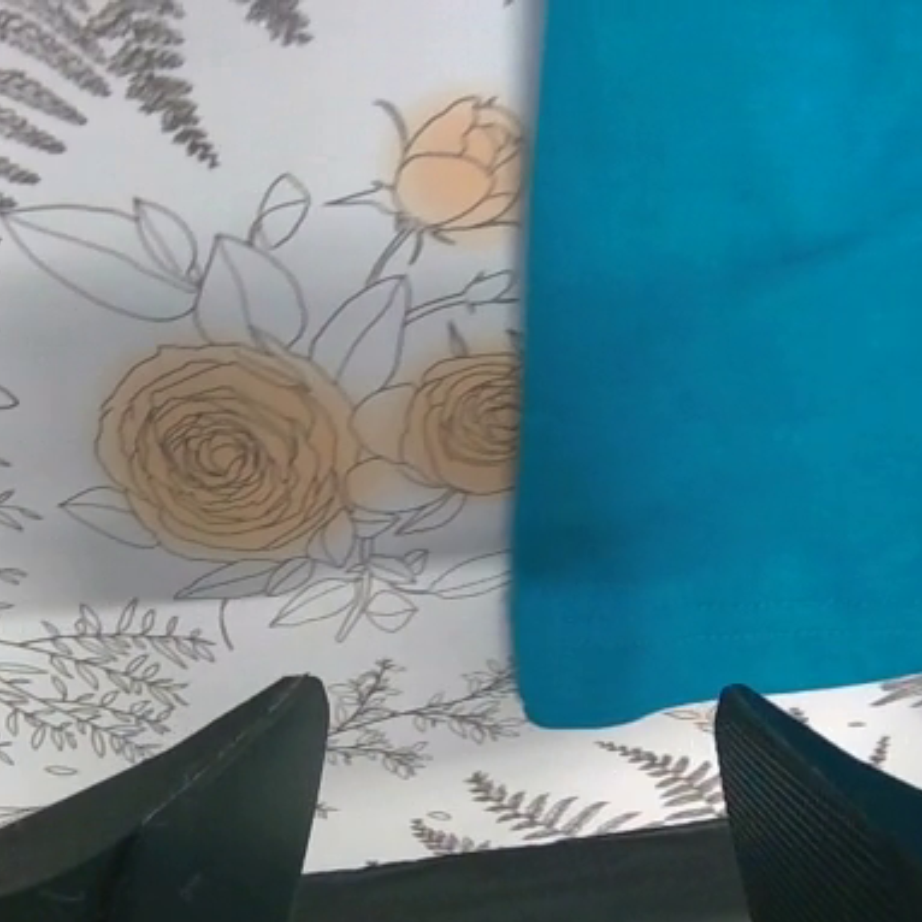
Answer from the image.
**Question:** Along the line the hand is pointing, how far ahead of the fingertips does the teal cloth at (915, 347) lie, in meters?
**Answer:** 0.044

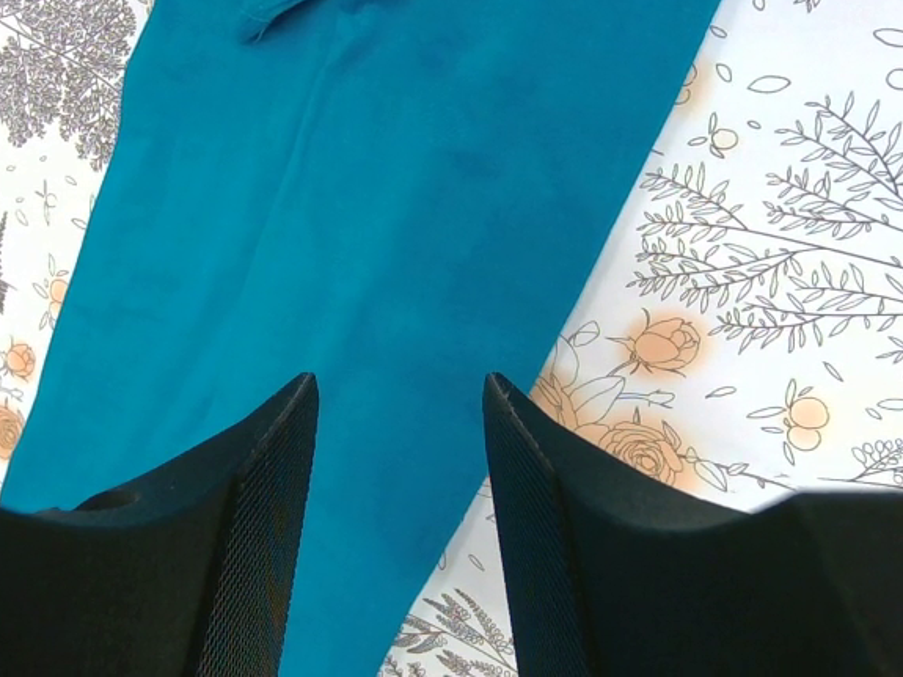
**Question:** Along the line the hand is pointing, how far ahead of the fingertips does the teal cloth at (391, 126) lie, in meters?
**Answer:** 0.105

